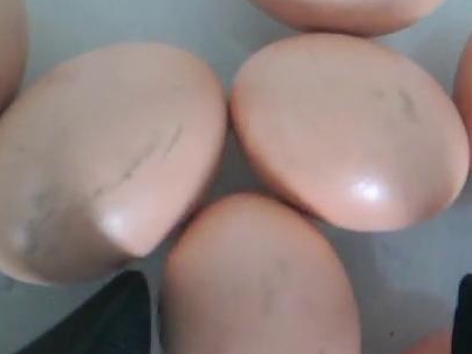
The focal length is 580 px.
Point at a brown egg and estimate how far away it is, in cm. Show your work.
Pixel: (260, 311)
Endpoints: (162, 329), (358, 329)
Size in the image = 358 - 162 = 196 px
Physical size ≈ 3.9 cm
Depth = focal length * physical size / size in the image = 580 * 3.9 / 196 = 11.5 cm
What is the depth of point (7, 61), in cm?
11.0
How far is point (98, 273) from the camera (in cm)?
11.0
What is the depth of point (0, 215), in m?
0.104
